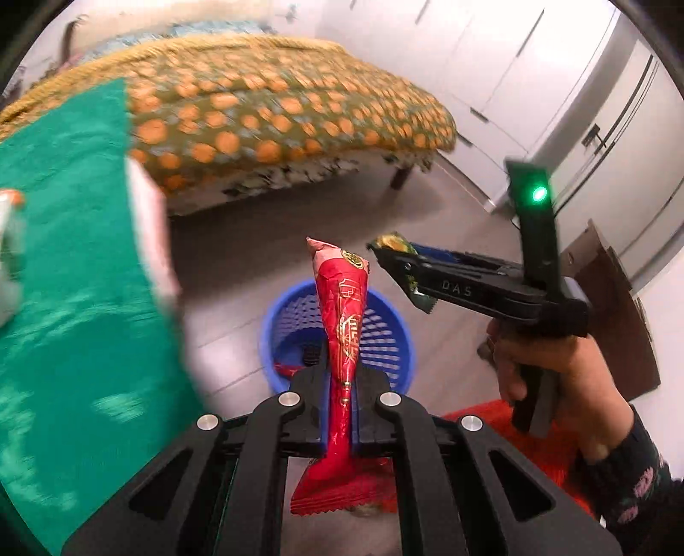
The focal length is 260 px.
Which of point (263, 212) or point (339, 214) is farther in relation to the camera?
point (339, 214)

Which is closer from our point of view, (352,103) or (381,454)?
(381,454)

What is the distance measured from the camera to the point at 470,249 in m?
1.137

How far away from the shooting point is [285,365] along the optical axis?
1.789 feet

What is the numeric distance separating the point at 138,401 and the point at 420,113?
100.8 centimetres

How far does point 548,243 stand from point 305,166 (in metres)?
0.669

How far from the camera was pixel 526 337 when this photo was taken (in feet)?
0.455

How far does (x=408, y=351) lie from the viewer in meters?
0.426

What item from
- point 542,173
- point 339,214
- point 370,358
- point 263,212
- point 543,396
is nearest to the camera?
point 542,173

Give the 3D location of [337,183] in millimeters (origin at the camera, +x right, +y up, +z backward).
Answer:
(-19, 431, -1048)

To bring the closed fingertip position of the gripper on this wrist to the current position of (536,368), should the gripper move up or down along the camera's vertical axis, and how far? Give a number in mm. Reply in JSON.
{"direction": "down", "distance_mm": 26}

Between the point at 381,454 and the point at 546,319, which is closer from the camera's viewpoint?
the point at 381,454

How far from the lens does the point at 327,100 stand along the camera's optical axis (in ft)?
1.691

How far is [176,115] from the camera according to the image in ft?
1.069

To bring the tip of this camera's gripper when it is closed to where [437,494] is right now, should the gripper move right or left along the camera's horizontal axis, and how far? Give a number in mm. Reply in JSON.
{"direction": "right", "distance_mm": 22}

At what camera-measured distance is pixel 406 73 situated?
140.0cm

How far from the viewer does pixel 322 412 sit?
0.076m

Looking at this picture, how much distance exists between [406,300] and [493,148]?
122.4 cm

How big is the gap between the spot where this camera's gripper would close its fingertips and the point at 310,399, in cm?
5.0

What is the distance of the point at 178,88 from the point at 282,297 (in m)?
0.460

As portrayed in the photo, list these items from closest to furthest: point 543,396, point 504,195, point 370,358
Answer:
point 543,396, point 370,358, point 504,195

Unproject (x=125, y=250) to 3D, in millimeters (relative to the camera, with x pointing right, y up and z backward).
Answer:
(-145, 24, -131)

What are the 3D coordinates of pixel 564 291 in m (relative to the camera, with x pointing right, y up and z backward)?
(0.130, -0.003, -0.112)

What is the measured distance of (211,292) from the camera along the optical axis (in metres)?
0.628

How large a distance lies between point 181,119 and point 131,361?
0.445m

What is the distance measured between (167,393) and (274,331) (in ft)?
1.014

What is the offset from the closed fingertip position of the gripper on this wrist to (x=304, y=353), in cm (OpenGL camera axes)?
(-8.3, -11.5, -43.4)
